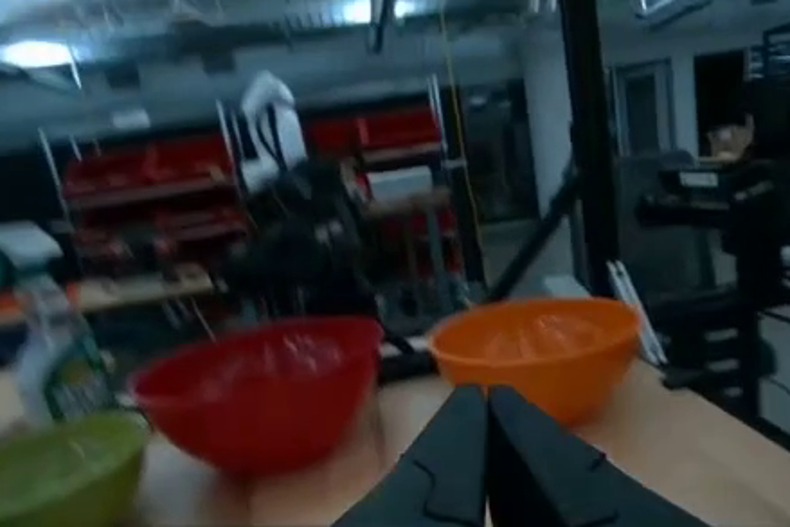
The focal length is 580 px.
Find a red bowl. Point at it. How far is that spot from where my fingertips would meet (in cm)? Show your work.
Where the fingertips would meet: pixel (499, 414), depth: about 11.0 cm
Red bowl: pixel (254, 396), depth: about 50.1 cm
Ahead = object depth - fingertip depth = 50.1 - 11.0 = 39.1 cm
Right of the fingertips: about -17.4 cm
Down from the fingertips: about 5.3 cm
Distance = sqrt(ahead^2 + right^2 + down^2) = sqrt(39.1^2 + (-17.4)^2 + 5.3^2) = 43.1 cm
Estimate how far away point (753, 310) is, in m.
0.829
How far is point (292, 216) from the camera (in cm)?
59.1
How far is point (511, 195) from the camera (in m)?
5.112
